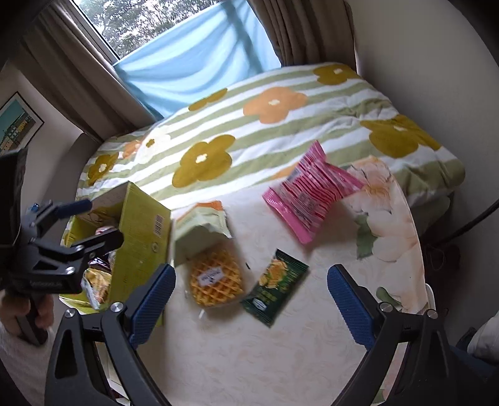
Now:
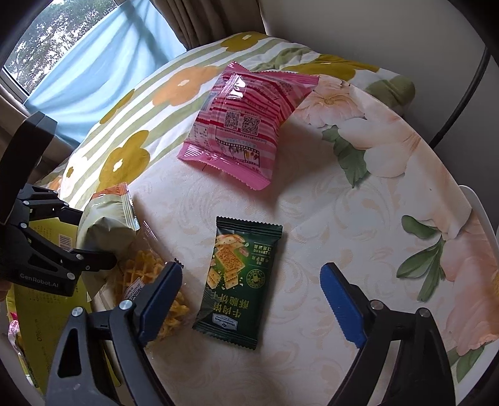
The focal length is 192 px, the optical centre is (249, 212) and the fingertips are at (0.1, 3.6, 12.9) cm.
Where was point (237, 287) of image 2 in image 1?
[274, 289]
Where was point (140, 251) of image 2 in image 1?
[224, 250]
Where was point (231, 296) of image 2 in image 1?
[268, 292]
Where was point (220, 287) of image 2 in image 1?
[265, 286]
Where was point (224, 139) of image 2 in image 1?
[295, 205]
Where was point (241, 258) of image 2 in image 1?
[282, 275]
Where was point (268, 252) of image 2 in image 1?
[296, 277]
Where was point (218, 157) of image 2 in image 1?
[288, 211]
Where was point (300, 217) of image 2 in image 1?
[321, 265]
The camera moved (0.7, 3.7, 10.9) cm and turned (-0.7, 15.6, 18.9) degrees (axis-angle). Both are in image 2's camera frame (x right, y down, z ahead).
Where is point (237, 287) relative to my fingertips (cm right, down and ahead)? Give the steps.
In image 1: (274, 289)
Lens distortion: small
Without the rotation = (274, 289) rotated by (0.7, -15.6, -18.9) degrees = (245, 282)
Disparity in x = 245 - 237 = 8 px, too small to triangulate
Depth by eye ≈ 12.3 cm
Right of the camera ≈ -0.8 cm
Down from the camera ≈ 5.0 cm
Offset = (right, down, depth) - fingertips = (-0.8, 5.0, 12.3) - (0.1, 3.6, 12.9) = (-0.9, 1.4, -0.6) cm
Would closing now pinch that exact spot? maybe
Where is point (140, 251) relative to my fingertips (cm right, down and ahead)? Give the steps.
In image 1: (224, 250)
Lens distortion: too large to triangulate
Depth by eye ≈ 14.2 cm
Right of the camera ≈ -9.2 cm
Down from the camera ≈ 3.3 cm
Offset = (right, down, depth) - fingertips = (-9.2, 3.3, 14.2) - (0.1, 3.6, 12.9) = (-9.3, -0.3, 1.3) cm
Would closing now pinch that exact spot? no
